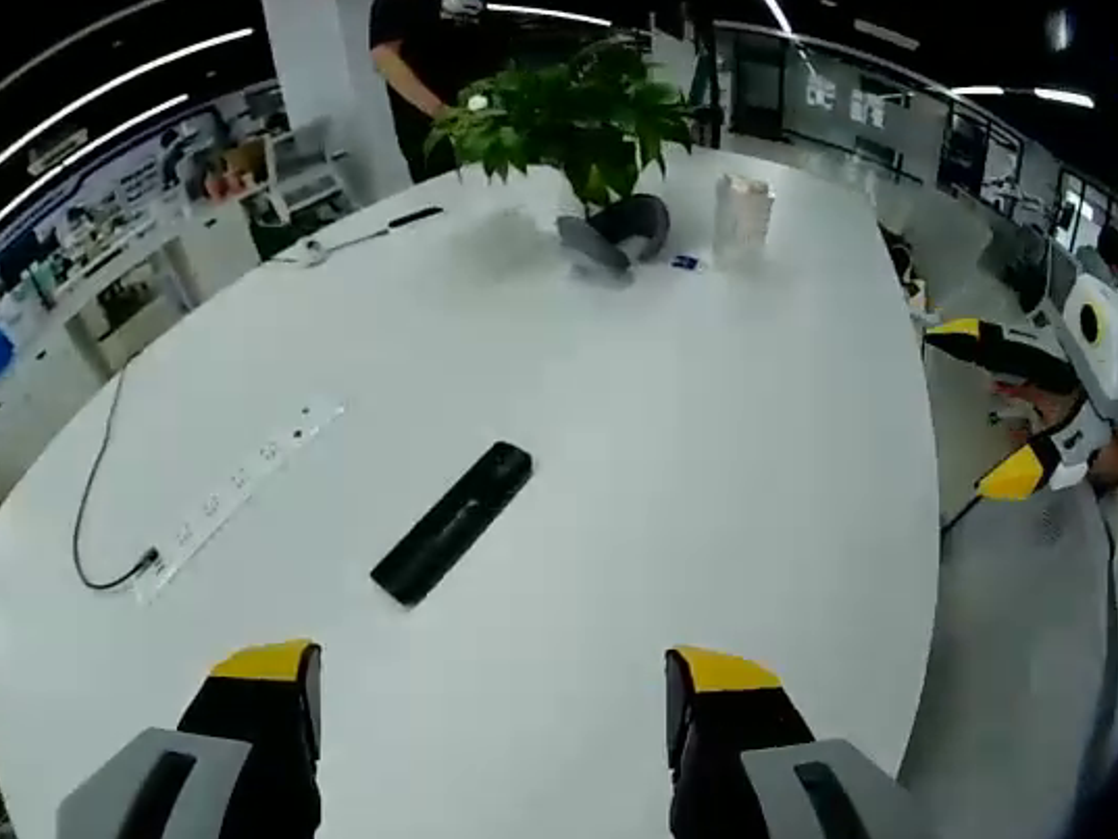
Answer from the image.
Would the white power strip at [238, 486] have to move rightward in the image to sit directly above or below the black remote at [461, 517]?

yes

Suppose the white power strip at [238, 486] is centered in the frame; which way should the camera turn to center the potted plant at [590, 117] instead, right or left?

right

